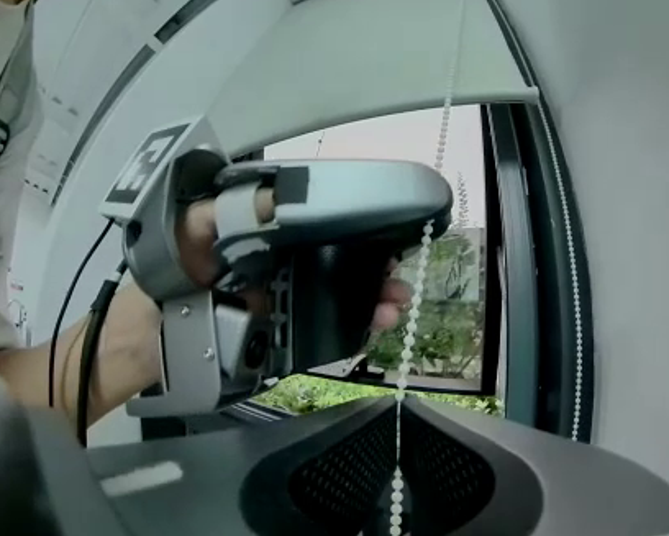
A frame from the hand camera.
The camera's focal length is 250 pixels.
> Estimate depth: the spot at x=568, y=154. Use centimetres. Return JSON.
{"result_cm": 18.8}
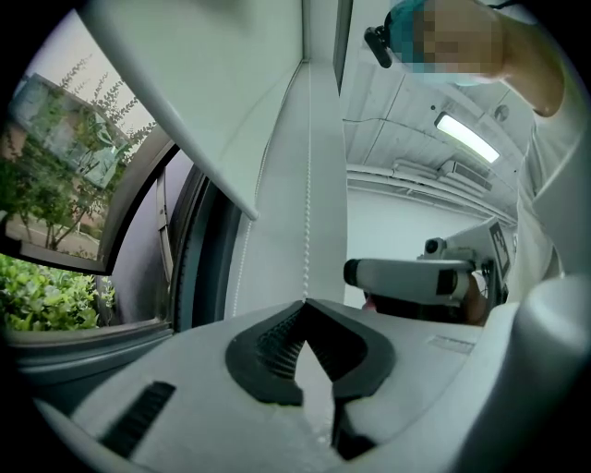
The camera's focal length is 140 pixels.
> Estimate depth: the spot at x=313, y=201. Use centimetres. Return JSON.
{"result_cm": 28.8}
